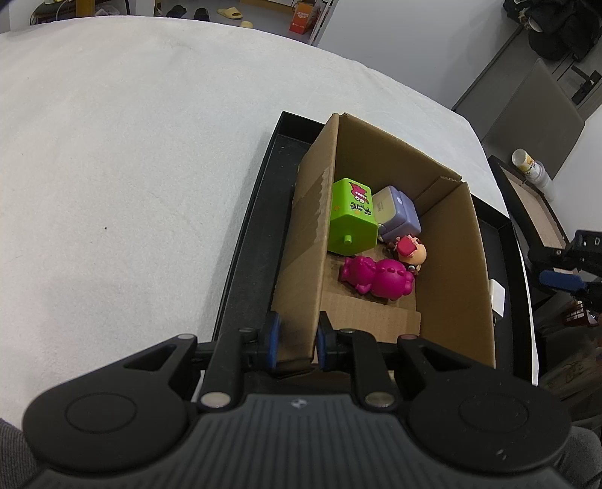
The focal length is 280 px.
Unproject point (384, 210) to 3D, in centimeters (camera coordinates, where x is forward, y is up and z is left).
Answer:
(24.0, 3.7, -7.5)

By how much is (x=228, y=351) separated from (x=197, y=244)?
0.150 metres

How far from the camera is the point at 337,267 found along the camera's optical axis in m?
0.241

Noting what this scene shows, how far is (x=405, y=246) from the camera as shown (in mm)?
239

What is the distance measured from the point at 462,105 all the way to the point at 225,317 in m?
1.663

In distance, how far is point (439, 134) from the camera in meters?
0.466

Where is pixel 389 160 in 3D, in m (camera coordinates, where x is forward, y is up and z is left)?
(0.229, 0.081, -0.078)

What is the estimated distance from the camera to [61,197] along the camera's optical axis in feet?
0.613

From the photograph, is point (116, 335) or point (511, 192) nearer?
point (116, 335)

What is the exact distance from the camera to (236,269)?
21.6cm

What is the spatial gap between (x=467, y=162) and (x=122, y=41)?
70.6 centimetres

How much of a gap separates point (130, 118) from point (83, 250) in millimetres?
171

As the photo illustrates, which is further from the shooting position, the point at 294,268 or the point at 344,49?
the point at 344,49

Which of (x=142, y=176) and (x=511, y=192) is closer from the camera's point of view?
(x=142, y=176)

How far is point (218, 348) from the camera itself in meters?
0.084

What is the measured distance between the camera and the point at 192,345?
0.291 feet

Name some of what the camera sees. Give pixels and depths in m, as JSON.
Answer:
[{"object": "cardboard box", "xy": [448, 263], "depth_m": 0.226}, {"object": "purple case", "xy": [399, 214], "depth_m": 0.232}, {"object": "white cloth", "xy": [132, 169], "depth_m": 0.225}, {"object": "green block", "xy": [352, 222], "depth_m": 0.208}, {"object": "black tray", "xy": [248, 260], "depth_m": 0.223}, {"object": "small doll", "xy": [410, 252], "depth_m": 0.236}]

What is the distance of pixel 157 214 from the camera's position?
21.5cm
